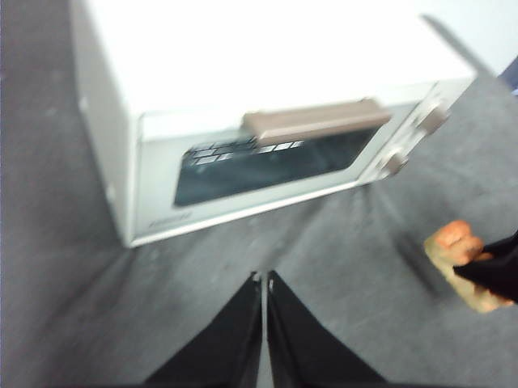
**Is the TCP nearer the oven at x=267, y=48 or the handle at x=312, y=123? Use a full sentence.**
Weighing the oven at x=267, y=48 against the handle at x=312, y=123, the one closer to the hand is the handle.

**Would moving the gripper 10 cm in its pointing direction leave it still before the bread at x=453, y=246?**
Yes

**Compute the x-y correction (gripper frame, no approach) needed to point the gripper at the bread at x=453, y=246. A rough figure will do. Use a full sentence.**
The sideways and vertical offset from the gripper's axis to the bread at x=453, y=246 is 21 cm to the right and 13 cm down.

